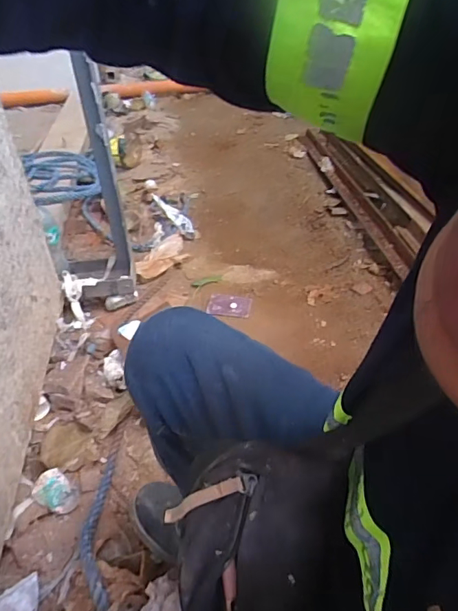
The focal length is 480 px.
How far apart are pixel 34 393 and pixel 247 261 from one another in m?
0.83

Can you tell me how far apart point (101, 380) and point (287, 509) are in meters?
0.89

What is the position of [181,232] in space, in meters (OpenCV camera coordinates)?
(-0.173, -0.263, 1.732)

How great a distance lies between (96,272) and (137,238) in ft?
1.08

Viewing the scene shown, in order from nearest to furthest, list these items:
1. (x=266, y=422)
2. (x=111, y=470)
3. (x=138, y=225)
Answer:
1. (x=266, y=422)
2. (x=111, y=470)
3. (x=138, y=225)

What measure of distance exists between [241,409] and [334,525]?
179 mm

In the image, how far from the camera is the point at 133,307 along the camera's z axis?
1.42m

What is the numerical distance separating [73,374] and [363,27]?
1067 millimetres

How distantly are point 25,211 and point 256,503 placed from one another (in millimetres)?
960

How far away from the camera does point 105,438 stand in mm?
1036

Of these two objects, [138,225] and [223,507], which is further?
[138,225]

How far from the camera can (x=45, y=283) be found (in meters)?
1.18

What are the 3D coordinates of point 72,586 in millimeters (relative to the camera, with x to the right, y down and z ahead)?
(-247, 443, 753)

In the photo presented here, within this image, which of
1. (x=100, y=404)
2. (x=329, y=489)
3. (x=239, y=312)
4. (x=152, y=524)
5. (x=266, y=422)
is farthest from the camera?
(x=239, y=312)

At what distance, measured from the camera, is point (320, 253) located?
1.62m

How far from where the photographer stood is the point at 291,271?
1.54m

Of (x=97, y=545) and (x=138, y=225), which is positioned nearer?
(x=97, y=545)

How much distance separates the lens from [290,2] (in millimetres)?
194

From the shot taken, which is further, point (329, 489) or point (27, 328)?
point (27, 328)

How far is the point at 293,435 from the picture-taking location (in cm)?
50.4

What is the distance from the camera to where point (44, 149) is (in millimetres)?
2303

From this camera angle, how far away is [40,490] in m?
0.92

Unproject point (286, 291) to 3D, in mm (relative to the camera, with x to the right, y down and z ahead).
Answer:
(175, -43, 1455)
